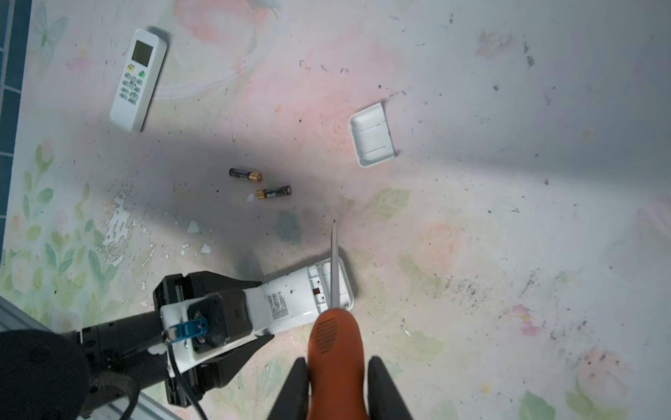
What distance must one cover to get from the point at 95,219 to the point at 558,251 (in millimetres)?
619

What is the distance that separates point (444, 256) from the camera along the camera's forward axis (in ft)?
0.811

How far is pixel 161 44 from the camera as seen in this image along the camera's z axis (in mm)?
369

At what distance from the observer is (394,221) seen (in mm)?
264

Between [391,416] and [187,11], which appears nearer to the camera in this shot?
[391,416]

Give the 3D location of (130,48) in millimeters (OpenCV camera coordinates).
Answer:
(-296, -217, 383)

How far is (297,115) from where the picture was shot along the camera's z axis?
0.307 meters

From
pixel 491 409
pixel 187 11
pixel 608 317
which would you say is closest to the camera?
pixel 608 317

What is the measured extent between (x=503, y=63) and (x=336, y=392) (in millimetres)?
287

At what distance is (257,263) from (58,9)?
1.883 feet

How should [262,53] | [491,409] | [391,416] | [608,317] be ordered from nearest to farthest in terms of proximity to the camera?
[391,416] → [608,317] → [491,409] → [262,53]

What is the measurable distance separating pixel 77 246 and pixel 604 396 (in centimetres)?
70.5

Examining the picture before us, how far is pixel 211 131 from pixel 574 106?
1.279ft

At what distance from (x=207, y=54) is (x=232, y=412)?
44.3 centimetres

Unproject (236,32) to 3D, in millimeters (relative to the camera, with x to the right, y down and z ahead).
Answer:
(-128, -213, 343)

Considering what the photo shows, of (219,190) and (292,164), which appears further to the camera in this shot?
(219,190)

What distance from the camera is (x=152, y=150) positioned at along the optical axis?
38.3cm

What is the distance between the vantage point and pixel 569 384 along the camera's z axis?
211 mm

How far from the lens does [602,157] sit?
214mm

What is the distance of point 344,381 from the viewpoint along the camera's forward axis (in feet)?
0.243

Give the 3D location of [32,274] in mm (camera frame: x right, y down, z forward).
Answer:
(-568, 114, 472)

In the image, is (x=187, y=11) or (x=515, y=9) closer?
(x=515, y=9)

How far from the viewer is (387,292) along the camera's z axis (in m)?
0.262
